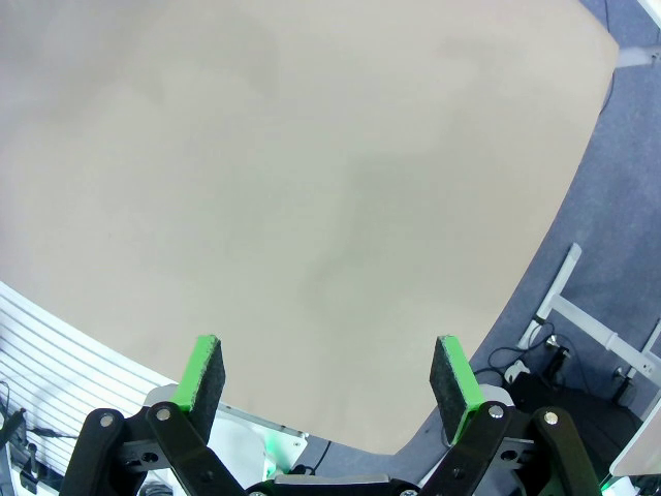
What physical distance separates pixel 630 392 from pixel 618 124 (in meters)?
1.431

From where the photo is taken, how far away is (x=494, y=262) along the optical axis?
36.9 centimetres

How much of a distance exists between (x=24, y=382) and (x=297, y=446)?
526mm

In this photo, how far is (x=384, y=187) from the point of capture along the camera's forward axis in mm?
338

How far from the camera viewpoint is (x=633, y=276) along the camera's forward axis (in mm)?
1444

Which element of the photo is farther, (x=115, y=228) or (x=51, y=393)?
(x=51, y=393)

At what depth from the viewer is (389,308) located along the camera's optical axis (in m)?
0.371

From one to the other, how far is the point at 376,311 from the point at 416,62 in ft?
0.799

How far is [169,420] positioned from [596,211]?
5.659 feet

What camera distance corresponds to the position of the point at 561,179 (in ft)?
1.155

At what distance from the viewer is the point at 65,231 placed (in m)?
0.317

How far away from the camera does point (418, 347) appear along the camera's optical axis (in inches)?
15.24

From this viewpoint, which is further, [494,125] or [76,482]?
[494,125]

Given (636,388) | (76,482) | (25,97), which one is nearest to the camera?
(76,482)

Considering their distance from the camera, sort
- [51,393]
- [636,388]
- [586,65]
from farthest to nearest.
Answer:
[636,388]
[51,393]
[586,65]

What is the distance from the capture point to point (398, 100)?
1.044 feet

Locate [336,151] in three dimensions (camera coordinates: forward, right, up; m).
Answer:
(0.325, 0.004, 0.092)

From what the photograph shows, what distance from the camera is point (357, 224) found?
34.5cm

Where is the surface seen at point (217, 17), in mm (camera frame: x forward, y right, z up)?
(281, -103, 215)

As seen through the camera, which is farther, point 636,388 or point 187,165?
point 636,388

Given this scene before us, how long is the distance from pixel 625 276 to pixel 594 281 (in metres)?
0.235

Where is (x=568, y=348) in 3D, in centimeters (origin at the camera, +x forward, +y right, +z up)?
(142.0, 106.2, -41.9)

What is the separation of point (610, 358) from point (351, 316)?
6.341 ft
